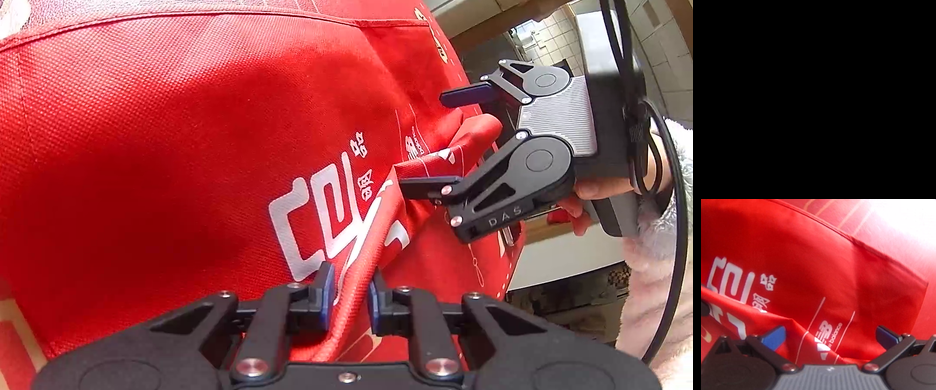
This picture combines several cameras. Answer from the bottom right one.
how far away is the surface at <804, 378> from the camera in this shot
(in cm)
4.9

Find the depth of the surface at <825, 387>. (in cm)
4.4

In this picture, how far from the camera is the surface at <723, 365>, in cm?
4.9

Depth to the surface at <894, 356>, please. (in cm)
5.9

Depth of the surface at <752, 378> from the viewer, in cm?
4.5

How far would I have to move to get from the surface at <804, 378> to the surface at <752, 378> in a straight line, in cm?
2.2

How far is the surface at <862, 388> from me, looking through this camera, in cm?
4.1

